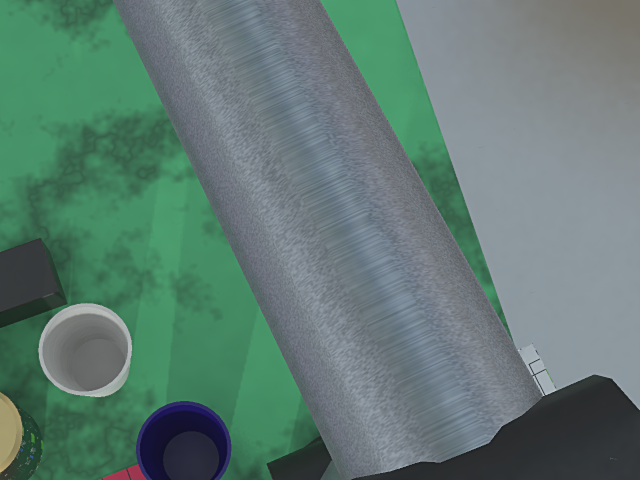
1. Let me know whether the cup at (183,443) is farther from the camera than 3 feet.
yes
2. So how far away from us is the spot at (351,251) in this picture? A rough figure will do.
2 feet
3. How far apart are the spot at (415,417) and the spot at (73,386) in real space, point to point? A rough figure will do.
3 feet
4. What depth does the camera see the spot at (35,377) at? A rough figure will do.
5 feet
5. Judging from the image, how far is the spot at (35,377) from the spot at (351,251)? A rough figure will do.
3 feet
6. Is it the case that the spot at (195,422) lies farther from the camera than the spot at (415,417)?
yes
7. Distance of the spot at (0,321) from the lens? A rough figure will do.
5 feet
